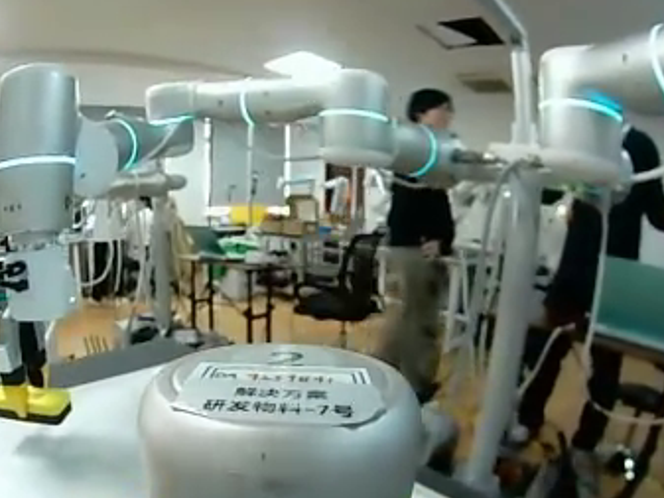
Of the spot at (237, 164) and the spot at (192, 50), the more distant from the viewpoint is the spot at (237, 164).
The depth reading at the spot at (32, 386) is 41 cm.
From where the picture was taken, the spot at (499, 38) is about 304 cm away.
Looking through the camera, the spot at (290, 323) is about 373 cm away.
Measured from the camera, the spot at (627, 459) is 141 cm away.
